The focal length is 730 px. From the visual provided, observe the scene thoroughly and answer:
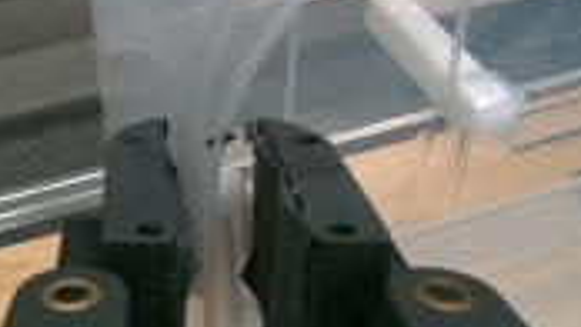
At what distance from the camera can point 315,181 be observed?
0.295 ft

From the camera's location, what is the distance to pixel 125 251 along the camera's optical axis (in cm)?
7.7

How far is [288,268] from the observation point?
8.6 centimetres

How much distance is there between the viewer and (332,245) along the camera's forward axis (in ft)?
0.260

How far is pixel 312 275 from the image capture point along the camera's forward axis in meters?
0.081

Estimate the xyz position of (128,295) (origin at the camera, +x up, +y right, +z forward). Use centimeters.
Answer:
(-1.3, -1.6, 7.1)

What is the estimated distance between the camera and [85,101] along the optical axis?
141.7 cm

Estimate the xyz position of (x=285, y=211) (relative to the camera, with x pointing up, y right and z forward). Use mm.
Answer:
(-6, -1, 88)

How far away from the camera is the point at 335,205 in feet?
0.281

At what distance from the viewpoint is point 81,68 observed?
1492 mm

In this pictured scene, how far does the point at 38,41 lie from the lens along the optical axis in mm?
1535

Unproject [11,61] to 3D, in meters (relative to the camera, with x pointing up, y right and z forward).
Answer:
(0.221, -0.601, 1.484)
